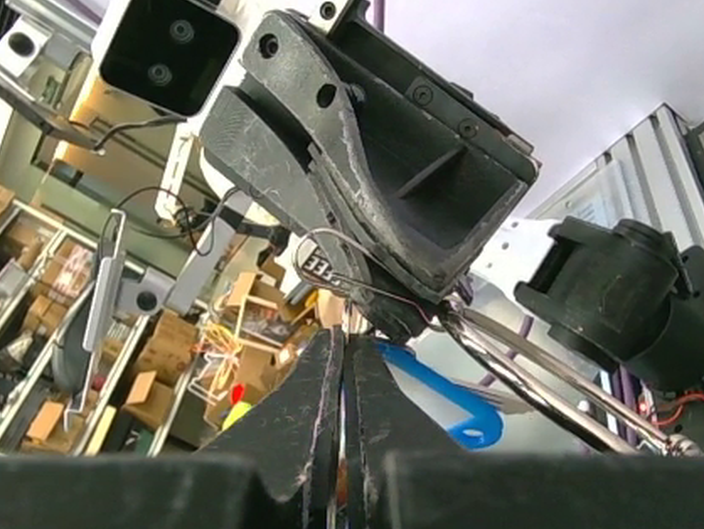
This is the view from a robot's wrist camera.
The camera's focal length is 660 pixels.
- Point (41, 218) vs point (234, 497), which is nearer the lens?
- Point (234, 497).
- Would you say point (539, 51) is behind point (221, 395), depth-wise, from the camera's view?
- No.
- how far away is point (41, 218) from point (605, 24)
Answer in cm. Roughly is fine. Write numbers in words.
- Three hundred eighty-seven centimetres.
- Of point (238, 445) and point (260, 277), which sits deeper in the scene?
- Point (260, 277).
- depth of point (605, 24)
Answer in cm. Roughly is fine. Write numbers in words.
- Sixty-three centimetres.
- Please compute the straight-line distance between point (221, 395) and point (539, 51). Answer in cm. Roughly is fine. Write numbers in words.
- Three hundred eleven centimetres.
